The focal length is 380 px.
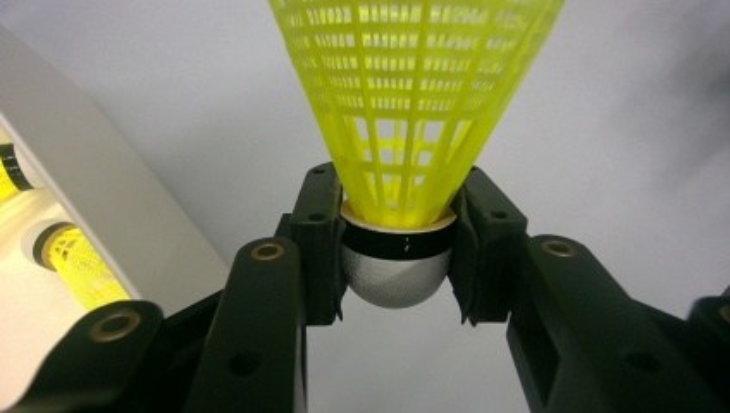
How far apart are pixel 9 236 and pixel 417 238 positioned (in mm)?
251

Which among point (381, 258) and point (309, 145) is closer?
point (381, 258)

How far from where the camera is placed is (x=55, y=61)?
239 millimetres

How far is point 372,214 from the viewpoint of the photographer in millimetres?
89

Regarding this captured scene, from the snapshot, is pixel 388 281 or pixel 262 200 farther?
pixel 262 200

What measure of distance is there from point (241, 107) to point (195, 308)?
20.0cm

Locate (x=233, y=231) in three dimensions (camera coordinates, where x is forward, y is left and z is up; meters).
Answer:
(0.232, 0.082, -0.015)

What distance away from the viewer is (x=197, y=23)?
0.25 m

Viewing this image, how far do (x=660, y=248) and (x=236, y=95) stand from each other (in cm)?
31.1

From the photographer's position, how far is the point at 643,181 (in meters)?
0.27

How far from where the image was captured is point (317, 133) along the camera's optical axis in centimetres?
24.9

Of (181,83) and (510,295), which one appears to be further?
(181,83)

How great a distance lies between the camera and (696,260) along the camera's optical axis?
10.30 inches

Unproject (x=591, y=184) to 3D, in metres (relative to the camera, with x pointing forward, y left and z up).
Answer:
(0.264, -0.161, 0.016)

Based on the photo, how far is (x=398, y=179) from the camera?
0.272ft

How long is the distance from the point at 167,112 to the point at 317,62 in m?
0.21

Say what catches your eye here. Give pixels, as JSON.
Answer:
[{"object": "shuttlecock", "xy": [405, 129]}]

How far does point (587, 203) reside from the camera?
26.1 cm
